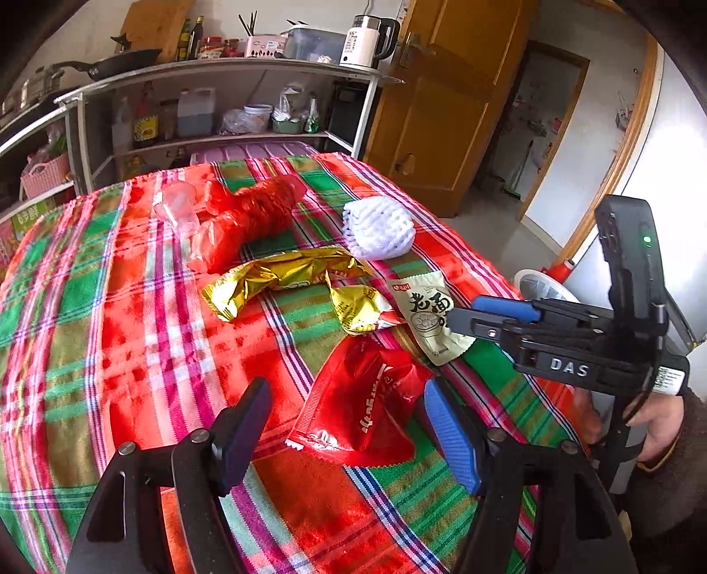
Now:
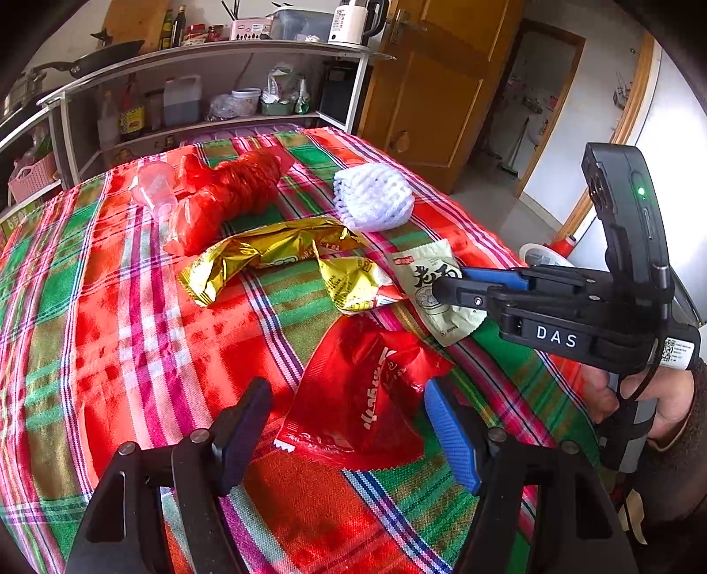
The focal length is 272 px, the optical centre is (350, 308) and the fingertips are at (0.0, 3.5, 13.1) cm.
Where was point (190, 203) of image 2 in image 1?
[214, 226]
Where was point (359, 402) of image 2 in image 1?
[359, 410]
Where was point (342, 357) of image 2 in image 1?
[345, 371]
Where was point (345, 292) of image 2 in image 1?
[352, 316]
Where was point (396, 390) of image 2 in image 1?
[390, 401]
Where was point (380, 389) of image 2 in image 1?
[377, 399]
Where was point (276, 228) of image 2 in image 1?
[293, 256]
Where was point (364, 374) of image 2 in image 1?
[364, 387]
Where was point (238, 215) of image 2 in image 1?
[256, 239]
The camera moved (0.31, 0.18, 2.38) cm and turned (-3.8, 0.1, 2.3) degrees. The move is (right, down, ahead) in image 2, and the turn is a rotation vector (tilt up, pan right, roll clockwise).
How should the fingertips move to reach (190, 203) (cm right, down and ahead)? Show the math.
Match in image 1: (214, 226)
Lens distortion: too large to triangulate
Estimated depth ≈ 14.9 cm
Right of the camera ≈ -10.7 cm
Down from the camera ≈ -7.0 cm
From the fingertips = (right, down, depth) - fingertips = (-10.7, -7.0, 14.9) - (0.0, 3.5, 13.1) = (-10.7, -10.5, 1.8) cm
Between the fingers? no
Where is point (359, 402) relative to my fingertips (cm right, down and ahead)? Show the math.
Match in image 1: (359, 410)
Lens distortion: too large to triangulate
Estimated depth ≈ 11.1 cm
Right of the camera ≈ 0.4 cm
Down from the camera ≈ 4.0 cm
From the fingertips = (right, down, depth) - fingertips = (0.4, 4.0, 11.1) - (0.0, 3.5, 13.1) = (0.4, 0.5, -2.0) cm
Between the fingers? yes
